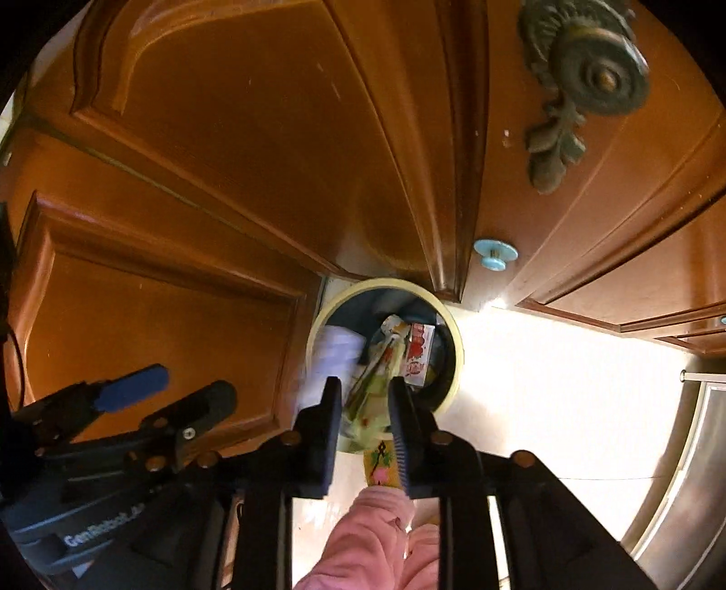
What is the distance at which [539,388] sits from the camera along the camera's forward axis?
0.509 metres

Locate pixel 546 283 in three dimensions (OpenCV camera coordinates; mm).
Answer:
(219, -35, 282)

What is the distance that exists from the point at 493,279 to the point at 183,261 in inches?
14.39

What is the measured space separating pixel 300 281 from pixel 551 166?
1.724ft

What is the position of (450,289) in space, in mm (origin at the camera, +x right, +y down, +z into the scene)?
(144, -37, 444)

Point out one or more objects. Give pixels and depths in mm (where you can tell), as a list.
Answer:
- carton (329,358)
- blue knob (494,252): 188 mm
- ornate metal handle (585,77)
- steel appliance (689,476)
- bin (458,345): 372 mm

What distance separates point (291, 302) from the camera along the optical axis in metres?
0.556

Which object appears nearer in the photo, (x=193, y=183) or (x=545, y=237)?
(x=545, y=237)

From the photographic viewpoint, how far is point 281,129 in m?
0.117

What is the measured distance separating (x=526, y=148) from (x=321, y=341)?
40.8 centimetres

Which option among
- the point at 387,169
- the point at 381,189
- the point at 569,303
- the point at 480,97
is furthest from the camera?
the point at 569,303

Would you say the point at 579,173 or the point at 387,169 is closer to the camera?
the point at 579,173

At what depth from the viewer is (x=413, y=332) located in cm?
56.1

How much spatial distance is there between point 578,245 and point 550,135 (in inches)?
4.62

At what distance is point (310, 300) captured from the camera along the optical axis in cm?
62.5

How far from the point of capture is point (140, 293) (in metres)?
0.235

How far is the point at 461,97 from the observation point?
0.071 m

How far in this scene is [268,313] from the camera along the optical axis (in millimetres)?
489
